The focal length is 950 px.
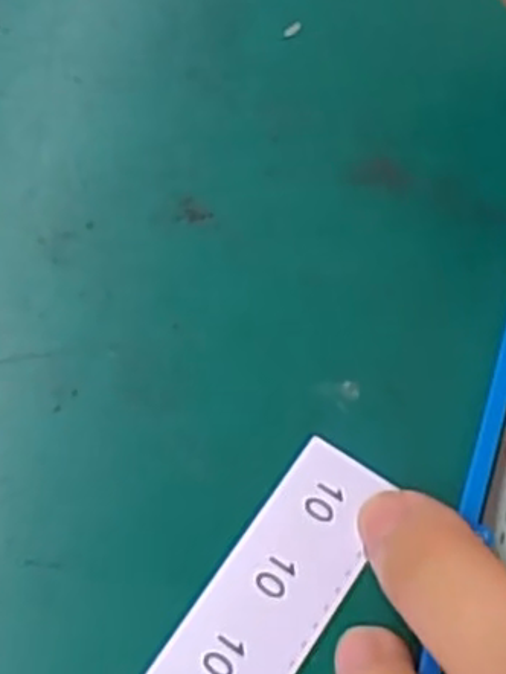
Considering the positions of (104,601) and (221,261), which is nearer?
(104,601)

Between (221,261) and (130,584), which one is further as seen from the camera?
(221,261)

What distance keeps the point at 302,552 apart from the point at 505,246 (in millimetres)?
66

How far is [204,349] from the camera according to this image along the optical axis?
16.4 centimetres

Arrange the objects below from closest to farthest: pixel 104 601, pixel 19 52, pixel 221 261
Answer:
pixel 104 601, pixel 221 261, pixel 19 52

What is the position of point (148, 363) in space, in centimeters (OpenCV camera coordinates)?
(-1.8, 0.4, 16.3)

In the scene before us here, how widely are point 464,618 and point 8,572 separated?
7.2cm

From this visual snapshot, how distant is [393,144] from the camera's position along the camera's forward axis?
18.1 cm

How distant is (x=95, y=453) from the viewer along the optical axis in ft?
0.52

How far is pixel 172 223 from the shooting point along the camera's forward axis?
175 mm

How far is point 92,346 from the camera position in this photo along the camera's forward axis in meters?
0.17

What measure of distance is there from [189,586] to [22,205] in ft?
0.25

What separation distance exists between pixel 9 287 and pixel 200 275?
1.35 inches

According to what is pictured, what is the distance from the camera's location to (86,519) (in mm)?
153

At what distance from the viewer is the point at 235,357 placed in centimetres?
16.3

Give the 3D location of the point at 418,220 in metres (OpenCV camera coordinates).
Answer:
(0.030, -0.021, 0.174)

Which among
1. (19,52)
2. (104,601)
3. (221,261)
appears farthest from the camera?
(19,52)

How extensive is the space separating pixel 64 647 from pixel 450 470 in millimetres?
66

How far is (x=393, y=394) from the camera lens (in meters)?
0.16

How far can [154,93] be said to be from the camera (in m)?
0.19

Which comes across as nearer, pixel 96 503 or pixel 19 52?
pixel 96 503

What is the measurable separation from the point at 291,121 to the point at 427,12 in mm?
39

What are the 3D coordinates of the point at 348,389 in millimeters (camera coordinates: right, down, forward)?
(16, 9, 161)
